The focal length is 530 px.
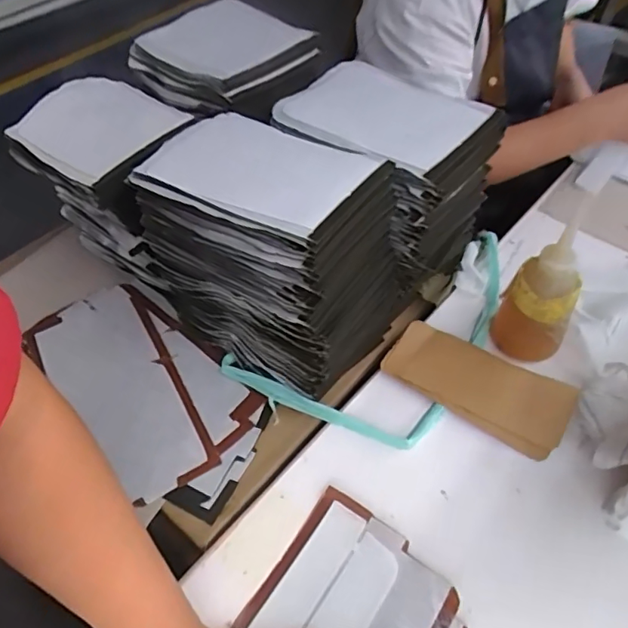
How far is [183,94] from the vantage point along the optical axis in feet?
1.874

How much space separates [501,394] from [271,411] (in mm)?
212

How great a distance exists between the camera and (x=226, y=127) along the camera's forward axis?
0.489 m

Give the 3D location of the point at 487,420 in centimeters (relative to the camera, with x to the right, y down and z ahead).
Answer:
(15.3, 9.4, 47.0)

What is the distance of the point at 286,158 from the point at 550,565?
386mm

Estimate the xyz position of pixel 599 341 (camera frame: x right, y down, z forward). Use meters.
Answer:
(0.263, 0.025, 0.489)

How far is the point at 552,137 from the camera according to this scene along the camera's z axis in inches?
24.46

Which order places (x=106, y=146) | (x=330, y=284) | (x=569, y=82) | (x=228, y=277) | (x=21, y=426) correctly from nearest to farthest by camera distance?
(x=21, y=426) < (x=330, y=284) < (x=228, y=277) < (x=106, y=146) < (x=569, y=82)

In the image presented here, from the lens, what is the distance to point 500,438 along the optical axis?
0.463 meters

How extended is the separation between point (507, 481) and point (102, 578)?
1.025ft

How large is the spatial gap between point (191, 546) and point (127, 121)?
16.26 inches

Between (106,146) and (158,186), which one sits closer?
(158,186)

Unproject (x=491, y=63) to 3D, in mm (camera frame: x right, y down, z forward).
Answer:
(222, -313, 662)

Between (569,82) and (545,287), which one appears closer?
(545,287)

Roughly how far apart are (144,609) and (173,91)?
1.651 ft

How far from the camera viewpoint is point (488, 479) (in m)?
0.441

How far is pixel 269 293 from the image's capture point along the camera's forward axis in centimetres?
41.5

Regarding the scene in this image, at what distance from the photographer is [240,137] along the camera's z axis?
0.482m

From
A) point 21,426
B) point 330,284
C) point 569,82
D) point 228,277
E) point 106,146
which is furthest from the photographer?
point 569,82

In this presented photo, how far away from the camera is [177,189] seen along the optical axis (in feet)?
1.345

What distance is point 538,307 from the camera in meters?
0.453

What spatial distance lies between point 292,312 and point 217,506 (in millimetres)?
190

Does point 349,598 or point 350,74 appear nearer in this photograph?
point 349,598
